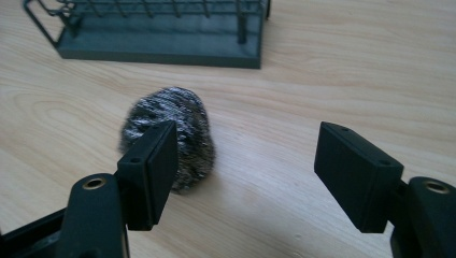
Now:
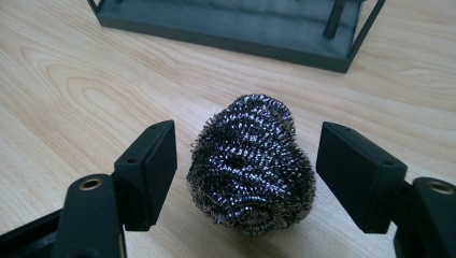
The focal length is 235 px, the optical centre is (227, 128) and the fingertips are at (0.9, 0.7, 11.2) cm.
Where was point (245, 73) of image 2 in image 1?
[182, 80]
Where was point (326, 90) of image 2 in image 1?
[244, 83]
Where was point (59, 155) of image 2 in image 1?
[27, 163]
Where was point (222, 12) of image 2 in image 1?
[159, 35]
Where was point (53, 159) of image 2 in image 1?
[21, 167]
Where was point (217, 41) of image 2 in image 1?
[158, 58]
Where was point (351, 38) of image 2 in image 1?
[258, 41]
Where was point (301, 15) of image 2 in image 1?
[221, 29]
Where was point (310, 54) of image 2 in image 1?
[229, 58]
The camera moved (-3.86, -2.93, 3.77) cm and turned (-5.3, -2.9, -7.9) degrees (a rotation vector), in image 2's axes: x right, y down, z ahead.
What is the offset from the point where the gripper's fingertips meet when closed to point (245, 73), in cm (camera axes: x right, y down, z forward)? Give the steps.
In image 1: (182, 80)
Lens distortion: small
Corrected for the turn = (182, 80) rotated by (5.3, 2.9, 7.9) degrees = (202, 52)
Shift in x = 202 - 245 = -43 px
Pixels from centre = 202 - 227 = -25 px
Depth = (focal length × move right - pixels from centre × move ahead) / shift = (235 × (-3.86) - (-25) × 3.77) / (-43) = (-907.1 - (-94.25)) / (-43) = -812.85 / (-43) = 18.9 cm
Right of the camera = (x - centre x) × depth / focal length = (245 - 227) × 18.9 / 235 = 1.4 cm
Down from the camera = (y - centre y) × depth / focal length = (73 - 128) × 18.9 / 235 = -4.4 cm
Offset = (right, down, depth) - fingertips = (1.4, -4.4, 18.9) - (0.9, 0.7, 11.2) = (0.5, -5.1, 7.7) cm
Between the fingers? no
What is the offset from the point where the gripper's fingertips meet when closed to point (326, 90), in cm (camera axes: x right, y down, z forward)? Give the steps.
In image 1: (244, 83)
Lens distortion: small
Corrected for the turn = (244, 83) rotated by (5.3, 2.9, 7.9) degrees = (264, 63)
Shift in x = 264 - 326 = -62 px
Pixels from centre = 264 - 227 = 37 px
Depth = (focal length × move right - pixels from centre × move ahead) / shift = (235 × (-3.86) - 37 × 3.77) / (-62) = (-907.1 - 139.49) / (-62) = -1046.59 / (-62) = 16.9 cm
Right of the camera = (x - centre x) × depth / focal length = (326 - 227) × 16.9 / 235 = 7.1 cm
Down from the camera = (y - centre y) × depth / focal length = (90 - 128) × 16.9 / 235 = -2.7 cm
Offset = (right, down, depth) - fingertips = (7.1, -2.7, 16.9) - (0.9, 0.7, 11.2) = (6.2, -3.4, 5.7) cm
Between the fingers? no
